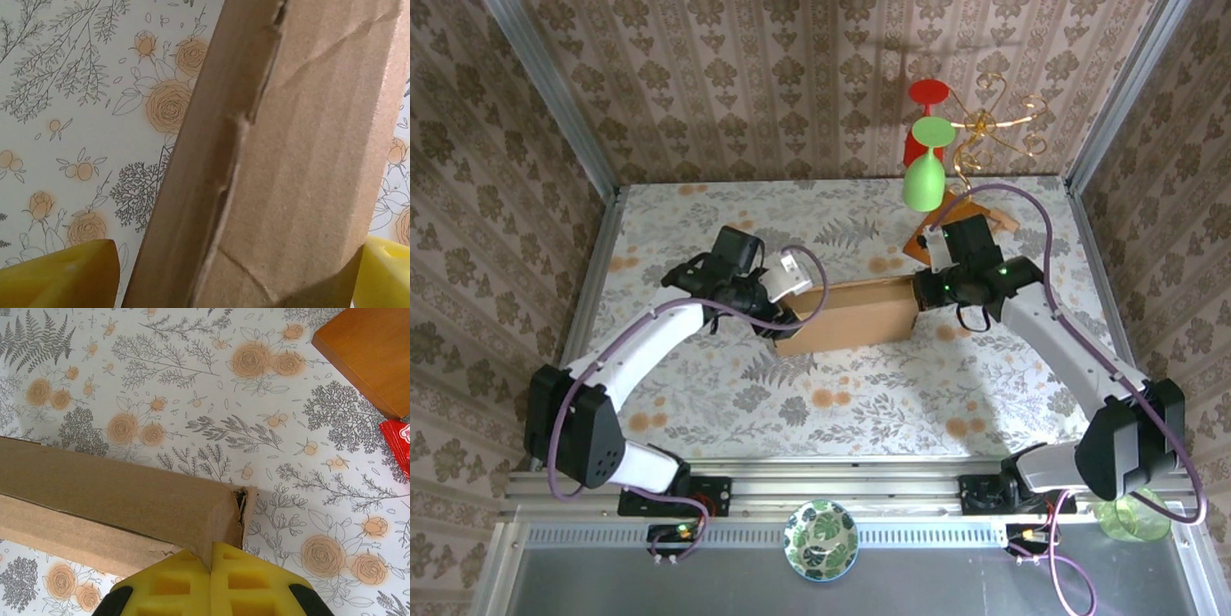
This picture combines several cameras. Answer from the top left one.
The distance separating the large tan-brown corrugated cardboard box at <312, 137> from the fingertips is 0.040 metres.
